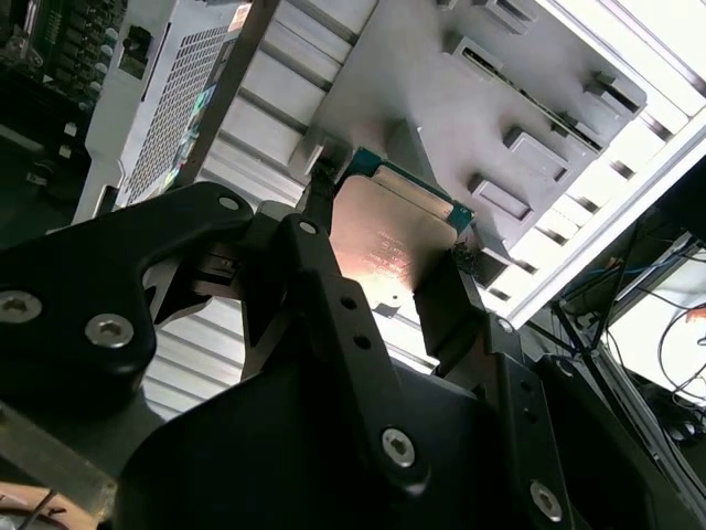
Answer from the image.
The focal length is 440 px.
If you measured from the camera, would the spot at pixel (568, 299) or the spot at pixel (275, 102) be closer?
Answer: spot at pixel (275, 102)
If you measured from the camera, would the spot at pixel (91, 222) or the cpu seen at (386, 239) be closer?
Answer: spot at pixel (91, 222)
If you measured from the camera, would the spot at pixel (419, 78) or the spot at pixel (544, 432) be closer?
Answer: spot at pixel (544, 432)
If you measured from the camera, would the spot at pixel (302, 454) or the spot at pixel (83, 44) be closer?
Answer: spot at pixel (302, 454)
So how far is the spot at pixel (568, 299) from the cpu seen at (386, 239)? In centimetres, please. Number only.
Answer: 141.0
